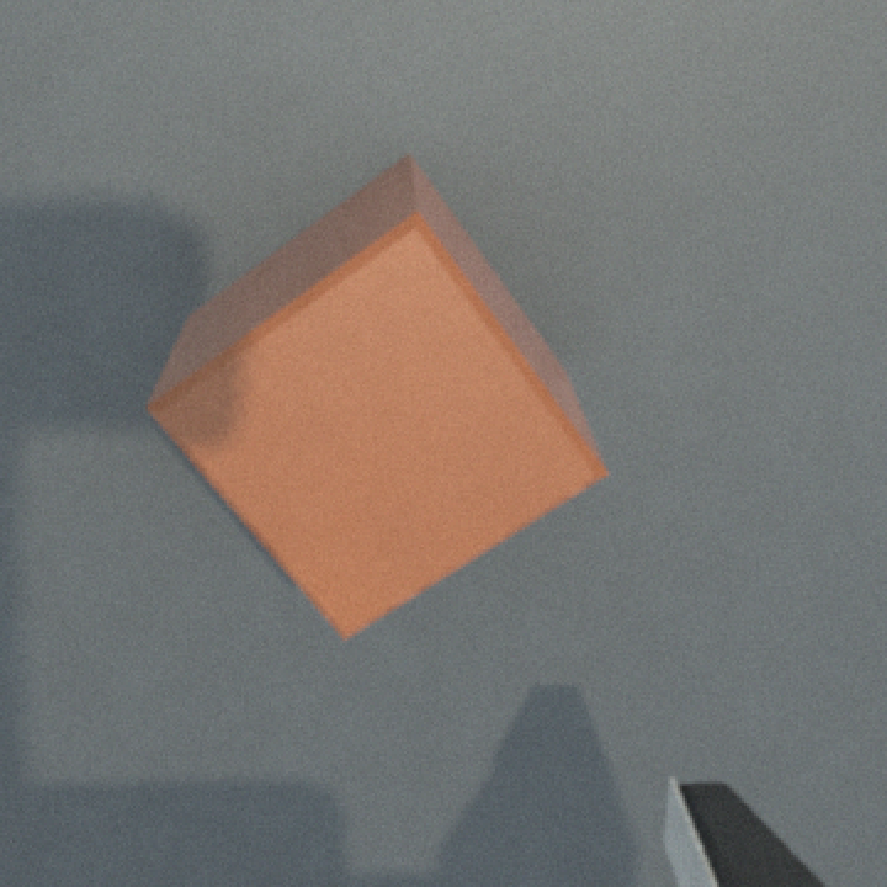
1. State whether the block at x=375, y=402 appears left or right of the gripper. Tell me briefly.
Right.
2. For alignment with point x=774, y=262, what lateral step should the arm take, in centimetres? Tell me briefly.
Probably 7.5 centimetres to the right.
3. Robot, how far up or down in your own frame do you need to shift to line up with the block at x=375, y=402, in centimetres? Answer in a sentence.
Go 5.5 centimetres up.
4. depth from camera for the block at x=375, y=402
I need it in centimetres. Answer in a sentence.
It's roughly 15.6 centimetres from the lens.
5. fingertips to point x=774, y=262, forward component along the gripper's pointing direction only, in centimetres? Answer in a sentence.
That'd be 5.2 centimetres.
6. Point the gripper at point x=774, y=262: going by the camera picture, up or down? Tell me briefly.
Up, toward point x=774, y=262.
